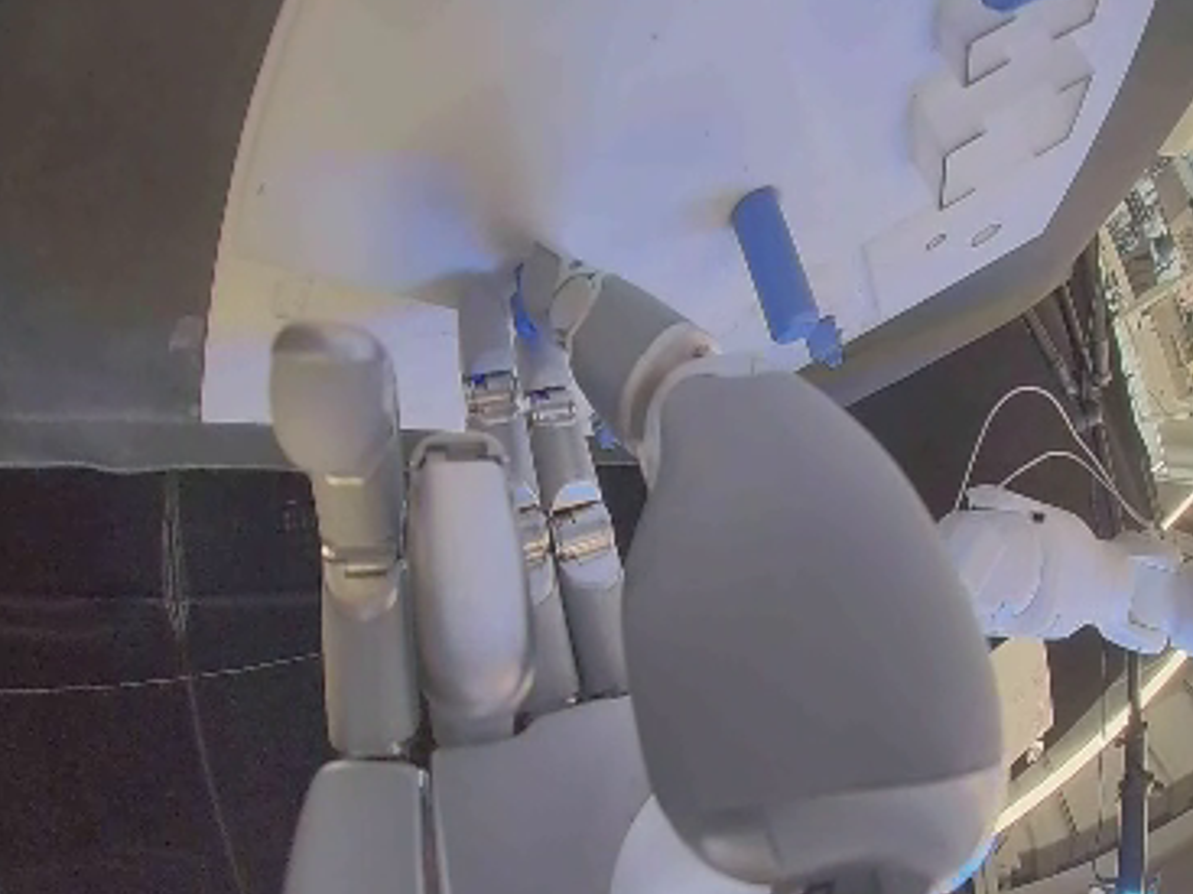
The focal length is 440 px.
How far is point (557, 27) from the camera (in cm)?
7.7
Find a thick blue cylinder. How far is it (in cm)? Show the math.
Location: (772, 258)
Endpoints: (749, 192), (800, 339)
Size in pixels = sqrt((800 - 749)^2 + (339 - 192)^2) = 156 px
Physical size: about 4.4 cm
Depth = focal length * physical size / size in pixels = 440 * 4.4 / 156 = 12.4 cm
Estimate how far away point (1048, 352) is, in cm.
57.3
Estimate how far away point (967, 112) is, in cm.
11.0
